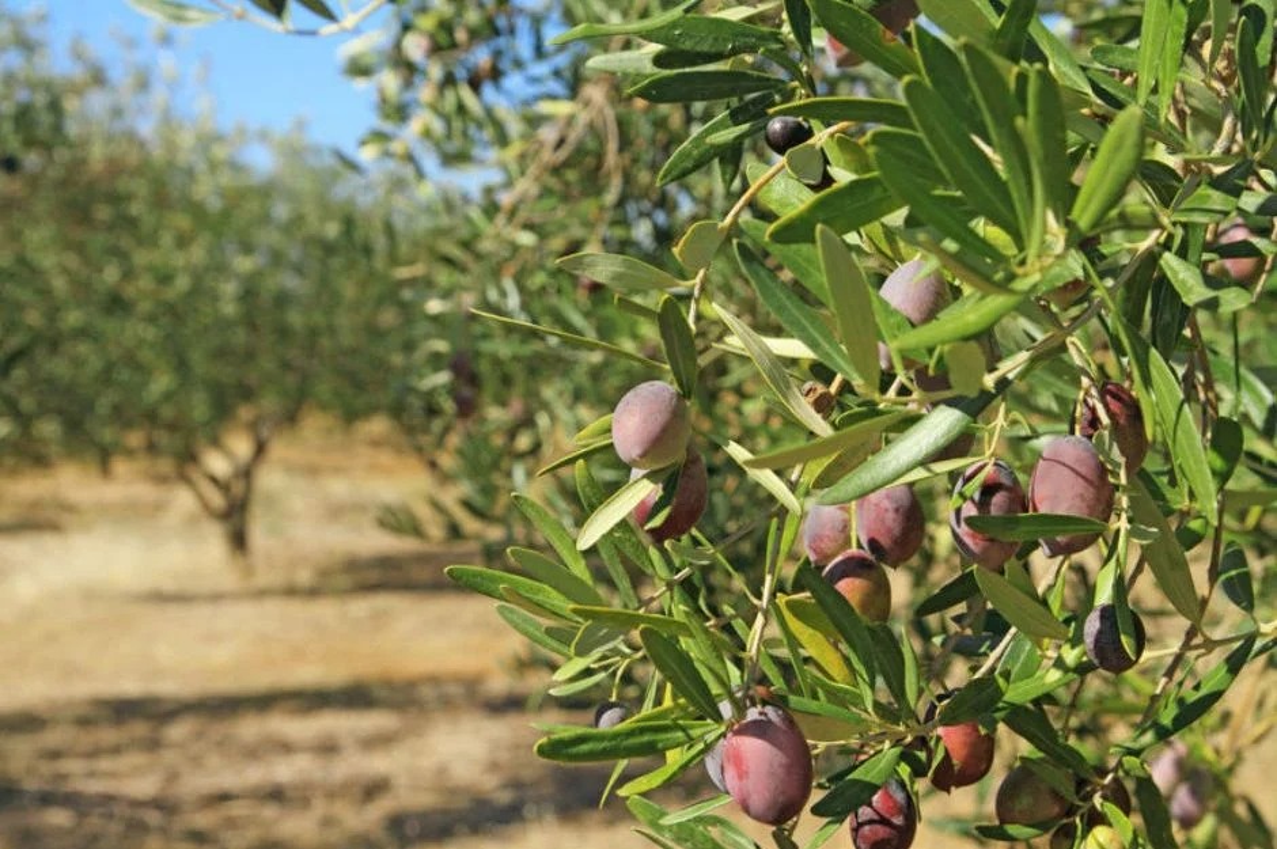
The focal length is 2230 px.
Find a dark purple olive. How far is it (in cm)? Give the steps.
Position in the image: (986, 504)
Opposite edges: (980, 564), (995, 461)
Size in pixels = √((995 - 980)² + (564 - 461)²) = 104 px
Real size ≈ 2.3 cm
Distance = focal length × real size / size in pixels = 2230 × 2.3 / 104 = 49.3 cm
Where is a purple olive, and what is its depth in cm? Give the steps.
Position in the image: (1071, 489)
Opposite edges: (1069, 436), (1072, 553)
Size in pixels = √((1072 - 1069)² + (553 - 436)²) = 117 px
Real size ≈ 2.4 cm
Distance = focal length × real size / size in pixels = 2230 × 2.4 / 117 = 45.7 cm
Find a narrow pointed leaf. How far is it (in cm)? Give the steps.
Position in the image: (572, 338)
Opposite edges: (470, 310), (664, 366)
Size in pixels = √((664 - 470)² + (366 - 310)²) = 202 px
Real size ≈ 4.2 cm
Distance = focal length × real size / size in pixels = 2230 × 4.2 / 202 = 46.4 cm
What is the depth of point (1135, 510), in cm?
47.4
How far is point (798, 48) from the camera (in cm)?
51.4
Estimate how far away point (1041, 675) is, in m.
0.50
